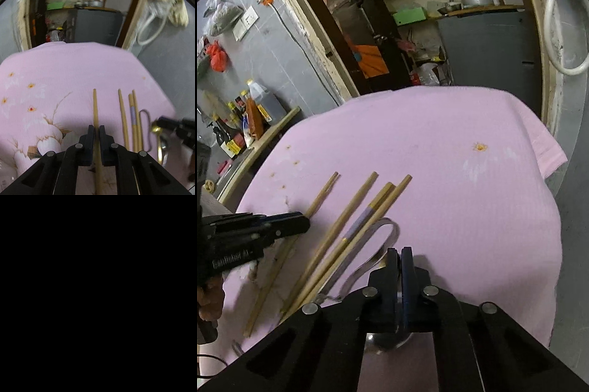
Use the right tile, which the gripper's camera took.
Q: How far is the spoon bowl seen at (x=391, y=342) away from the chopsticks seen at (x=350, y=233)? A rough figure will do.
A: approx 0.10 metres
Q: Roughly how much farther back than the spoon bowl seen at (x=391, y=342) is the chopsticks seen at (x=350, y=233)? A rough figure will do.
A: The gap is 0.07 metres.
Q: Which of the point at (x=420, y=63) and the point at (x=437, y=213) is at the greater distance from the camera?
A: The point at (x=420, y=63), I'd say.
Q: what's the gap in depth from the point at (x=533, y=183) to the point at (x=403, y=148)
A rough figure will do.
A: The point at (x=403, y=148) sits 0.08 metres further back.
